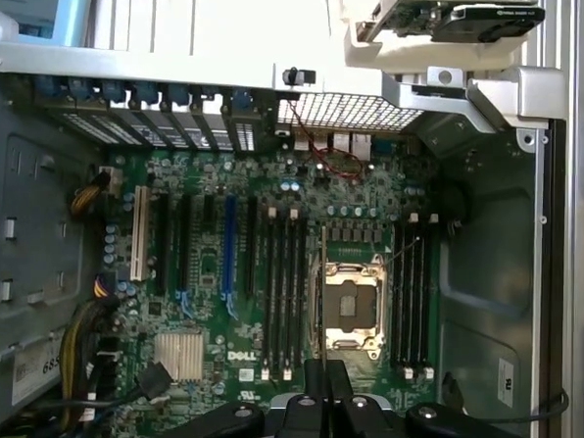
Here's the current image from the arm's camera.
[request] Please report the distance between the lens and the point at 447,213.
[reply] 37.4 cm.
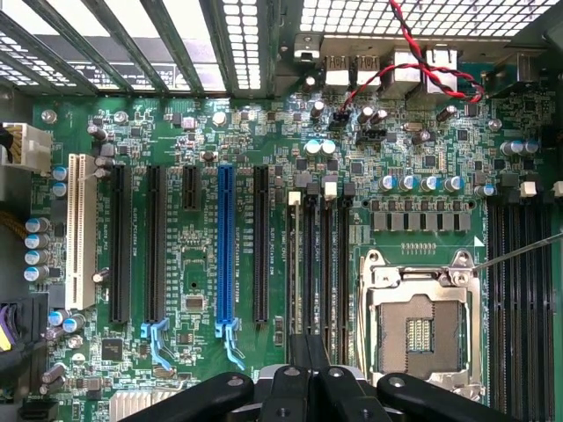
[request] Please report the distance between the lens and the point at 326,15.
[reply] 16.1 cm.
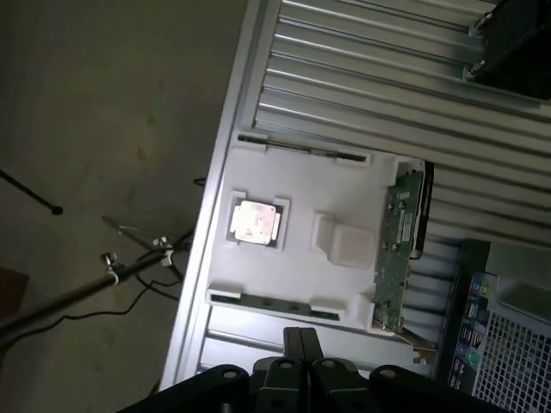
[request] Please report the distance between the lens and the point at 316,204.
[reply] 37.2 cm.
